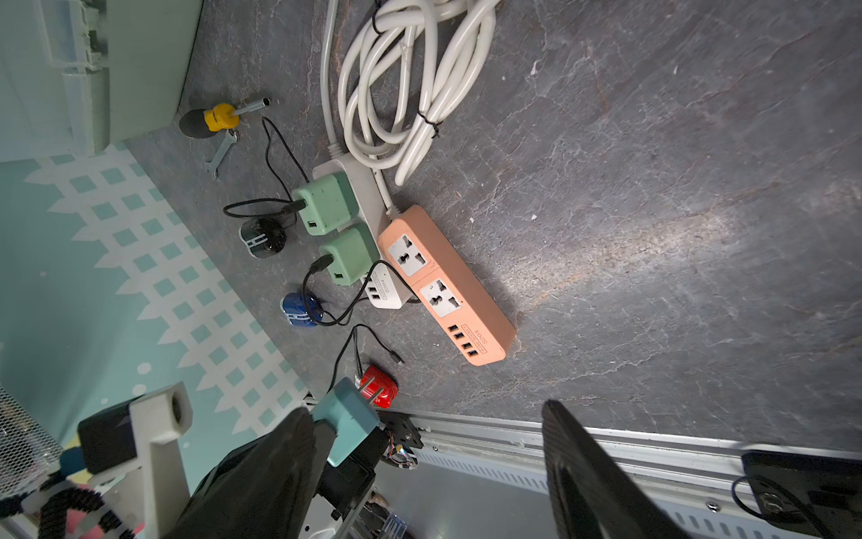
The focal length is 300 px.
Query: If the end effector travels 16 cm straight along where it's pointed, does it stop short of the blue shaver at (301, 310)?
Result: yes
Query: Is the blue shaver at (301, 310) positioned to the left or right of the gripper in this frame?
Result: left
